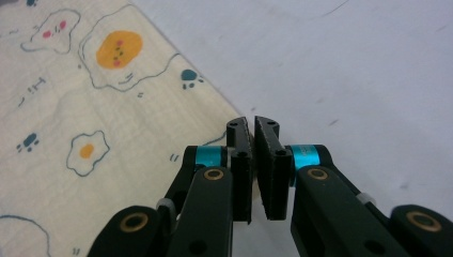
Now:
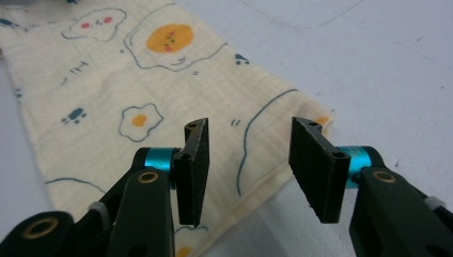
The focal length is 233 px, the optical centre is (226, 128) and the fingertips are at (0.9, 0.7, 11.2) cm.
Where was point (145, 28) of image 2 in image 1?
[97, 35]
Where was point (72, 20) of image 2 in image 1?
[33, 29]
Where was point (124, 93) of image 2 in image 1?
[76, 118]
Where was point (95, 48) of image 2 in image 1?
[54, 62]
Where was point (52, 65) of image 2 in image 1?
[13, 82]
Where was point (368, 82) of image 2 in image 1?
[376, 86]
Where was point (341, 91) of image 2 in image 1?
[345, 97]
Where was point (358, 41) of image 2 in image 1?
[369, 33]
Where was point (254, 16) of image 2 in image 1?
[250, 7]
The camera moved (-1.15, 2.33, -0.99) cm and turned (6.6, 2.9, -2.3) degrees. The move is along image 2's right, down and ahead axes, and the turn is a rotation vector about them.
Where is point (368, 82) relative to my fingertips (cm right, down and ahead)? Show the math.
In image 1: (376, 86)
Lens distortion: small
With the camera's turn undone = (376, 86) rotated by (-6.6, -2.9, 2.3) degrees = (359, 120)
Parallax in y = 120 - 82 = 38 px
Pixels from centre = 120 - 128 = -8 px
Depth = (focal length * move down - pixels from centre * move ahead) / parallax = (233 * 2.33 - (-8) * (-0.99)) / 38 = (542.89 - 7.92) / 38 = 534.97 / 38 = 14.1 cm
Right of the camera = (x - centre x) * depth / focal length = (368 - 226) * 14.1 / 233 = 8.6 cm
Down from the camera = (y - centre y) * depth / focal length = (82 - 128) * 14.1 / 233 = -2.8 cm
From the fingertips = (right, down, depth) - fingertips = (8.6, -2.8, 14.1) - (0.9, 0.7, 11.2) = (7.7, -3.5, 2.9) cm
Between the fingers? no
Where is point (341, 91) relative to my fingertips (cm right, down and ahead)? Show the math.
In image 1: (345, 97)
Lens distortion: small
With the camera's turn undone = (345, 97) rotated by (-6.6, -2.9, 2.3) degrees = (330, 129)
Parallax in y = 129 - 91 = 38 px
Pixels from centre = 129 - 128 = 1 px
Depth = (focal length * move down - pixels from centre * move ahead) / parallax = (233 * 2.33 - 1 * (-0.99)) / 38 = (542.89 - (-0.99)) / 38 = 543.88 / 38 = 14.3 cm
Right of the camera = (x - centre x) * depth / focal length = (341 - 226) * 14.3 / 233 = 7.1 cm
Down from the camera = (y - centre y) * depth / focal length = (91 - 128) * 14.3 / 233 = -2.3 cm
From the fingertips = (right, down, depth) - fingertips = (7.1, -2.3, 14.3) - (0.9, 0.7, 11.2) = (6.2, -3.0, 3.1) cm
Between the fingers? no
